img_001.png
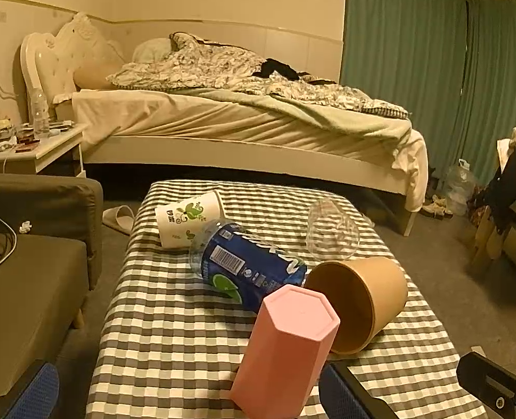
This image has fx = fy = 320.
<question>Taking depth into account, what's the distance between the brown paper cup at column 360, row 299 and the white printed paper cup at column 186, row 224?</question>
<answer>Roughly 21.8 cm.</answer>
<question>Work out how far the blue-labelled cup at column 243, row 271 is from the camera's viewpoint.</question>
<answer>The depth is 29.4 cm.</answer>
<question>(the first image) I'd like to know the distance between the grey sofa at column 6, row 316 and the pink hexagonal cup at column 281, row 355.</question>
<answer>The distance is about 58.3 cm.</answer>
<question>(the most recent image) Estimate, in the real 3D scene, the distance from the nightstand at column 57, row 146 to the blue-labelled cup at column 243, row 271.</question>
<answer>About 107.7 cm apart.</answer>
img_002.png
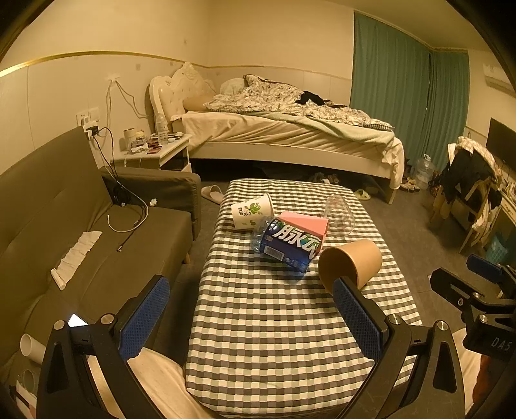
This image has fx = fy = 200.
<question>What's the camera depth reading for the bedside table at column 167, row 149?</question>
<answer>103.3 cm or so.</answer>
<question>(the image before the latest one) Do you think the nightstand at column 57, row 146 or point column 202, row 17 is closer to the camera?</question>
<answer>The nightstand at column 57, row 146 sits closer.</answer>
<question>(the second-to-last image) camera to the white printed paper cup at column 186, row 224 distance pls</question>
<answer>Maybe 36.7 cm.</answer>
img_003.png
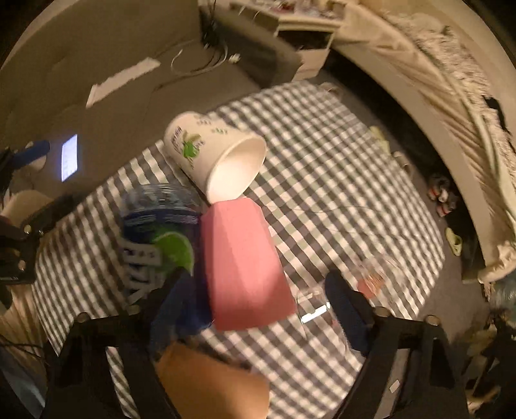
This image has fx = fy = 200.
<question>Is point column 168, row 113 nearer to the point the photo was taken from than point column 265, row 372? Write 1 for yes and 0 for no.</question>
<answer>0</answer>
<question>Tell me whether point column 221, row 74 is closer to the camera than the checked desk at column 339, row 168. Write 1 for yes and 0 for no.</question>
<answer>0</answer>
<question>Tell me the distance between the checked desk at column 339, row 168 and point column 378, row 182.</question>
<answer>It comes to 6.5 cm.</answer>
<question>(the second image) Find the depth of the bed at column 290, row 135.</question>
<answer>I'd estimate 135.0 cm.</answer>
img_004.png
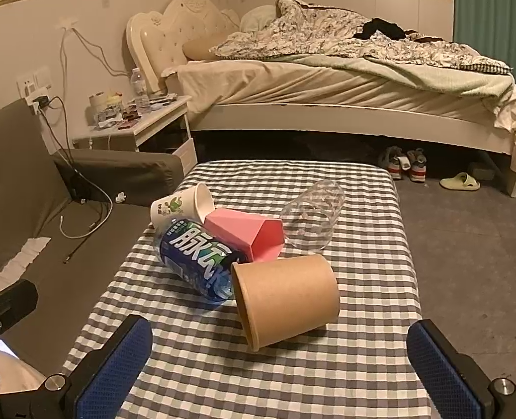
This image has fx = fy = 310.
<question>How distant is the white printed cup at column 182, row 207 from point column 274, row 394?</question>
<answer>approx 26.9 cm</answer>
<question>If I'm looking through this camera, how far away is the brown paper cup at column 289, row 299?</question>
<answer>About 25.7 cm from the camera.</answer>
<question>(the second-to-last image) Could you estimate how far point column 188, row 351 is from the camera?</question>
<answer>Roughly 12.1 cm.</answer>
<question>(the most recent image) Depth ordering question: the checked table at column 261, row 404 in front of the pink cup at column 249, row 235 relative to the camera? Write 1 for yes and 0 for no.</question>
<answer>1</answer>
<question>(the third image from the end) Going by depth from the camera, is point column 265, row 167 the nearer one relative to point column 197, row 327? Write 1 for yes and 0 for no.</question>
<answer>0</answer>
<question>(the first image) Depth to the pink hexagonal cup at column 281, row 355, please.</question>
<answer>Looks like 18.2 cm.</answer>
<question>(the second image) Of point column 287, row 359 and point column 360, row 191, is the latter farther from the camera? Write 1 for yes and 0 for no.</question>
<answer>1</answer>
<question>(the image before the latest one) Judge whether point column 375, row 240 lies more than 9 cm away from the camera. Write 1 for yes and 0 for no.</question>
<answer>1</answer>
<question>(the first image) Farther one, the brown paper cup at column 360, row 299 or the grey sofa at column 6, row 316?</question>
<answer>The grey sofa is deeper.</answer>
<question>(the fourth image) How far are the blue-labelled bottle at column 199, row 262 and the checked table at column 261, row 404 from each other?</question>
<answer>Around 15.7 cm.</answer>
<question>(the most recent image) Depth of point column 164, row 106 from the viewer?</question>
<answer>131.0 cm from the camera.</answer>
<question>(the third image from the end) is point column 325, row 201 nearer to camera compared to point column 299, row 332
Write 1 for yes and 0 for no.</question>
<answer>0</answer>
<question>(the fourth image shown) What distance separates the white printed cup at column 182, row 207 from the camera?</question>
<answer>Depth: 41.6 cm.</answer>
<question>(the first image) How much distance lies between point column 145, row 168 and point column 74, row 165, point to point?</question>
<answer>45.7 cm</answer>
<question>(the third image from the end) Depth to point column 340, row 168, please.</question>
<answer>I'd estimate 142.2 cm.</answer>
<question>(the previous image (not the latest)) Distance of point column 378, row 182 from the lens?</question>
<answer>Point column 378, row 182 sits about 23.2 cm away.</answer>
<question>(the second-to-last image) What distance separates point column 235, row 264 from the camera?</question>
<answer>Point column 235, row 264 sits about 13.2 cm away.</answer>
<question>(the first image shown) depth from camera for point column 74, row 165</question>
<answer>It's 129.8 cm away.</answer>
